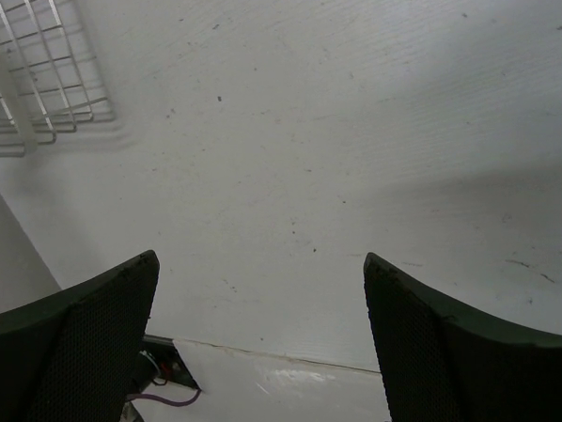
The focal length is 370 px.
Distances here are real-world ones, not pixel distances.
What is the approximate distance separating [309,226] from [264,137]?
0.10 meters

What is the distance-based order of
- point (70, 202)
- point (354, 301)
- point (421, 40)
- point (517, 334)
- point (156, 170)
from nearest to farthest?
point (517, 334) → point (421, 40) → point (354, 301) → point (156, 170) → point (70, 202)

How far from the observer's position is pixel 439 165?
27.8cm

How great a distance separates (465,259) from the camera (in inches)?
11.85

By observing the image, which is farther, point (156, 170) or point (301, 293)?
point (156, 170)

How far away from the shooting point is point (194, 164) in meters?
0.41

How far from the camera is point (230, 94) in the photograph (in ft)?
1.13

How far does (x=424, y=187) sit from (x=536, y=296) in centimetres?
12.2

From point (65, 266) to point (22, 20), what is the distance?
468mm

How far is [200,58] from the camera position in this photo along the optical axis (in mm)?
344

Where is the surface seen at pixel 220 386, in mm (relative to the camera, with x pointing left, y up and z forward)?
(104, -303, 623)

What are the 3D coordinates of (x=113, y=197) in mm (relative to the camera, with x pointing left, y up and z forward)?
(243, 19, 527)

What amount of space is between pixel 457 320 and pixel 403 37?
0.747ft

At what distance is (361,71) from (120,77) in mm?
276

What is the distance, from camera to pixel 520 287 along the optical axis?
28.9 cm

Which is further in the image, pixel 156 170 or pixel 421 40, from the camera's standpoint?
pixel 156 170

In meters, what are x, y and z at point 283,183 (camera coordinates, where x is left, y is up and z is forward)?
(-0.002, 0.026, 0.359)

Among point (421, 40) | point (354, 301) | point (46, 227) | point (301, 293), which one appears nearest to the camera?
point (421, 40)

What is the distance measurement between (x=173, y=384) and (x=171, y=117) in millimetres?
558

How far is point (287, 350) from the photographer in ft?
1.58

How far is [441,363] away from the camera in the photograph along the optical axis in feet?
0.26

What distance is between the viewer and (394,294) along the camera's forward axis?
0.11 m

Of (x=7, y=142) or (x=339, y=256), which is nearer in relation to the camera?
(x=339, y=256)
